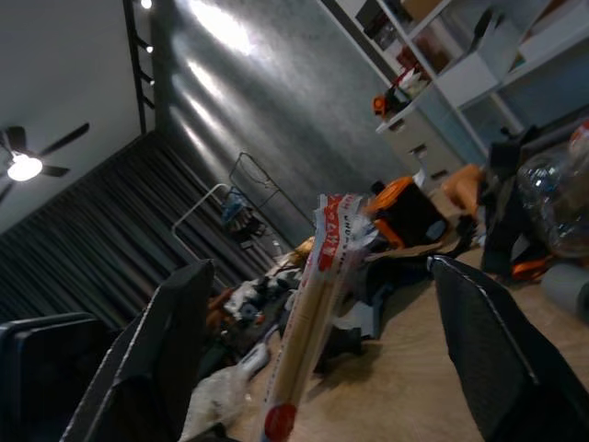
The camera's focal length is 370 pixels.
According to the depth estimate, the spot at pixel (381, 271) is 49.9 cm from the camera.
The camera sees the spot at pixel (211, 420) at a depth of 54.1 cm.
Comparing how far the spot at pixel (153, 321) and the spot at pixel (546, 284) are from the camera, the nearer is the spot at pixel (153, 321).
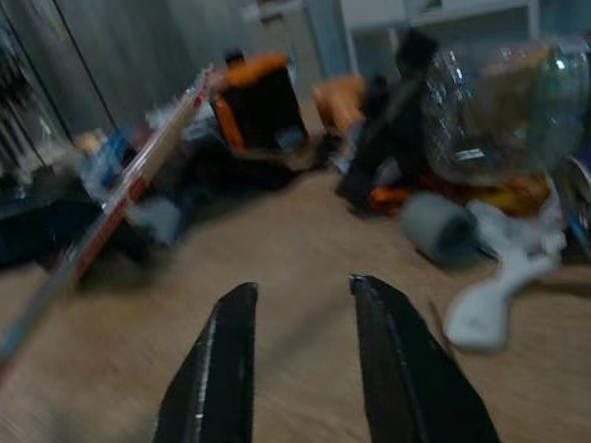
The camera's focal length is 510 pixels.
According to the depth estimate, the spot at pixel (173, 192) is 38.5 cm from the camera.
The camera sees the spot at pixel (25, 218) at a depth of 18.0 cm.
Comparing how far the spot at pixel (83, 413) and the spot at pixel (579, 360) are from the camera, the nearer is the spot at pixel (579, 360).
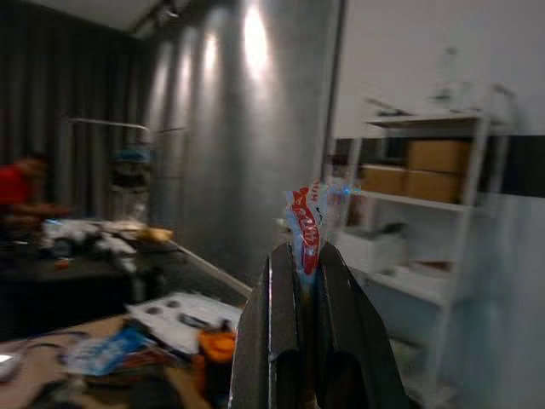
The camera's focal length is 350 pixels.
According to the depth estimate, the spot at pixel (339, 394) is 6.8 cm from the camera.
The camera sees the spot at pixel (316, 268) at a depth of 8.4 cm.
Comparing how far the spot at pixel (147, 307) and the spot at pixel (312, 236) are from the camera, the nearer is the spot at pixel (312, 236).
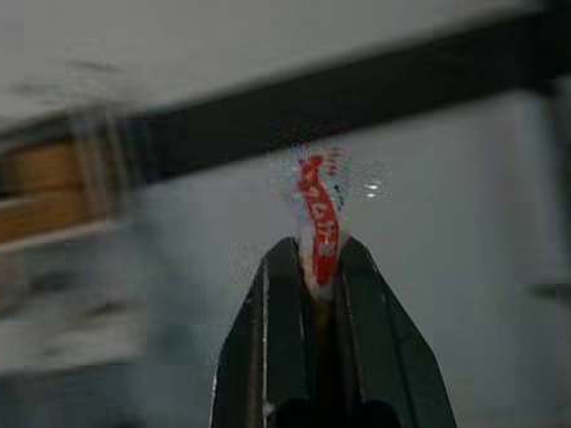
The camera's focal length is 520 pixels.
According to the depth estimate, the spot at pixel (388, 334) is 7.4 cm from the camera.
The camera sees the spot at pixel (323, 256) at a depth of 8.7 cm.
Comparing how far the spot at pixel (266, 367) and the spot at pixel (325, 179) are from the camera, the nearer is the spot at pixel (266, 367).
